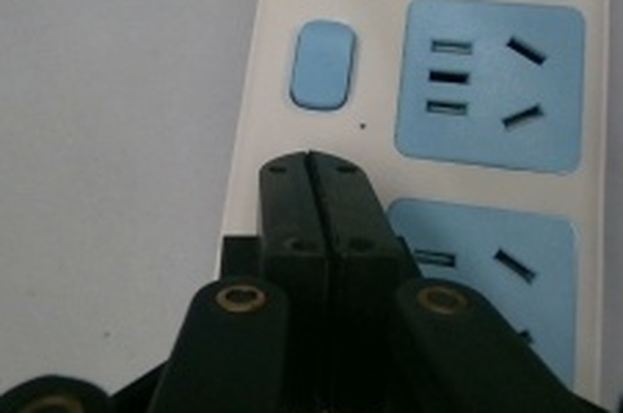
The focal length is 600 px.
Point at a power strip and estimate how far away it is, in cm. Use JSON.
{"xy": [425, 72], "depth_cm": 11.8}
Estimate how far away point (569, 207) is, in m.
0.11
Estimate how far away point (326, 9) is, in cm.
12.5
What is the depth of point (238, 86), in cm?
15.5
